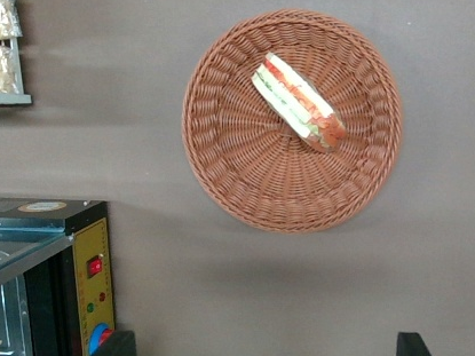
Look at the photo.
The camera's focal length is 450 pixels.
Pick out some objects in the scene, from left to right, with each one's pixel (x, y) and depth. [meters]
- brown wicker basket: [244, 156]; 0.644 m
- wrapped sandwich: [293, 97]; 0.534 m

